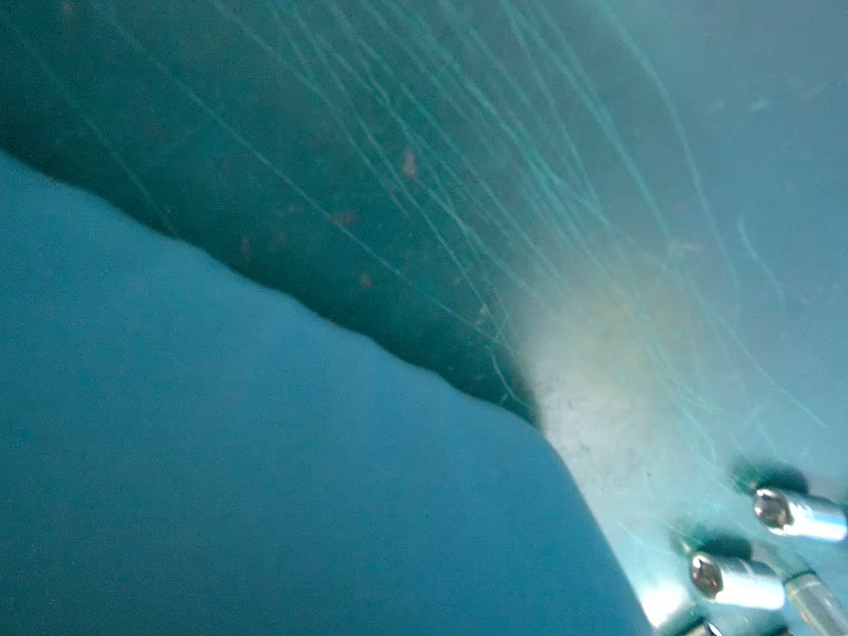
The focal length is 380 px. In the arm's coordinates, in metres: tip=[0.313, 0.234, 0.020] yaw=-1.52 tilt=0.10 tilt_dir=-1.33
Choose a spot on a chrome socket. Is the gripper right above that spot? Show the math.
Chrome socket: pixel (841, 635)
Where the gripper would land: (448, 496)
Error right in the image ≈ 0.131 m
Error up in the image ≈ -0.056 m
Image right, in the arm's axes = (cos(yaw), sin(yaw)) = (cos(-1.52), sin(-1.52)) = (0.051, -0.999)
Image up, in the arm's axes = (-sin(yaw), cos(yaw)) = (0.999, 0.051)
Move = error right × image right + error up × image up = 0.131 × (0.051, -0.999) + (-0.056) × (0.999, 0.051) = (-0.049, -0.134) m
Target = tip + move = (0.313, 0.234) + (-0.049, -0.134) = (0.264, 0.100) m
Length of the move = √((-0.049)² + (-0.134)²) = 0.143 m
Lined up (within 0.02 m)? 0.143 ≥ 0.02, so no
